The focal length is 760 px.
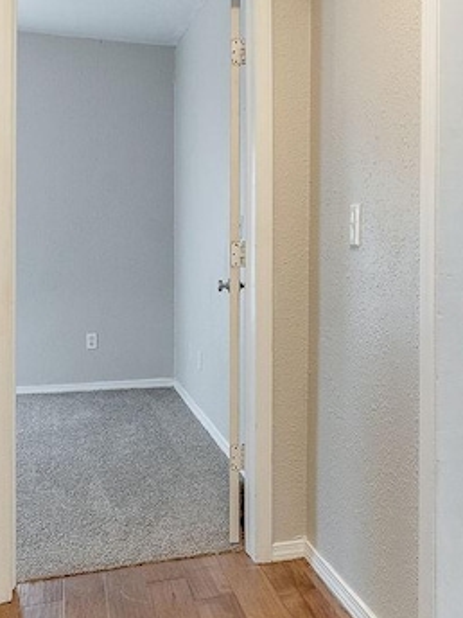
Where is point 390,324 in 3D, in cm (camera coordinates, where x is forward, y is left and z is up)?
(206, -44, -4)

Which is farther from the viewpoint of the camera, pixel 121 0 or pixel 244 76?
pixel 121 0

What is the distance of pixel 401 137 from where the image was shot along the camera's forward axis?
196 centimetres

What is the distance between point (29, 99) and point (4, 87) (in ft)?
11.9

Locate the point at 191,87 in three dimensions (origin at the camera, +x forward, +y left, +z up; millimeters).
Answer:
(5431, 263, 1561)

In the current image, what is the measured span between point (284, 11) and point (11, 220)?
1.16 meters

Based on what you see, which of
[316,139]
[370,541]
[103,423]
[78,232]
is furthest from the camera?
[78,232]

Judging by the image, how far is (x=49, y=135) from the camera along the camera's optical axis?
6011mm

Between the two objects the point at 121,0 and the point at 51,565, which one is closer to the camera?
the point at 51,565

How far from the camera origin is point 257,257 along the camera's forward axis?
2.69 metres

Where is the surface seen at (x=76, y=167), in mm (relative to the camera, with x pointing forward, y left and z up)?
(6056, 1142, 1081)

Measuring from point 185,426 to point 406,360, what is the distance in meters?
3.02

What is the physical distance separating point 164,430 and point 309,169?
8.13ft

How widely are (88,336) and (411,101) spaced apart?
4563 millimetres

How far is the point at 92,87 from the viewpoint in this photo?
19.8 feet

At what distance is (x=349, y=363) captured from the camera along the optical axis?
237 cm

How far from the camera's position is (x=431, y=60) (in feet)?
5.79

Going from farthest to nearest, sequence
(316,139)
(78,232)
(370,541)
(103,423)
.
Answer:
(78,232), (103,423), (316,139), (370,541)

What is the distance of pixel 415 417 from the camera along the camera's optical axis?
1925 millimetres

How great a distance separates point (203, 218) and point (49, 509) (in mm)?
2148

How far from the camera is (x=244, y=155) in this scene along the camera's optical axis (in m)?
2.86

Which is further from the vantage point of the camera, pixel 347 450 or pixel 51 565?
pixel 51 565

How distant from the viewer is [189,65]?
551 cm
